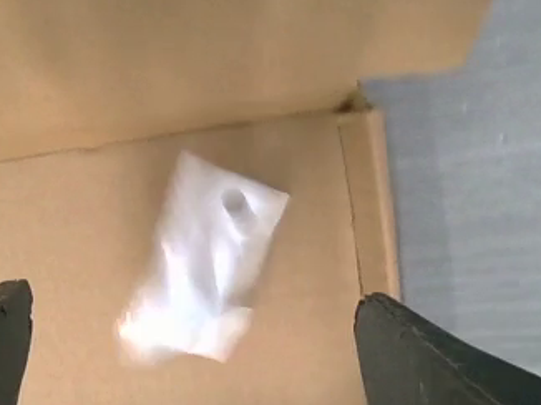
What depth does the camera see the spot at pixel (153, 284) at?
=> 25.5 cm, roughly.
What distance is the white packet located at (201, 263) from the camera at?
=> Its depth is about 25.2 cm.
So how far is the spot at pixel (65, 339) from the white packet located at (201, 263)?
=> That's roughly 6.6 cm.
The spot at pixel (244, 273) is how far from the camera?
=> Close to 25.2 cm.
Which is at less depth: the spot at pixel (382, 146) or the spot at pixel (387, 349)?
=> The spot at pixel (387, 349) is closer.
What's the camera's distance to the spot at pixel (520, 176)?
=> Roughly 23.3 cm from the viewpoint.
Depth to the spot at pixel (65, 339), please.
=> The spot at pixel (65, 339) sits about 25.9 cm away.
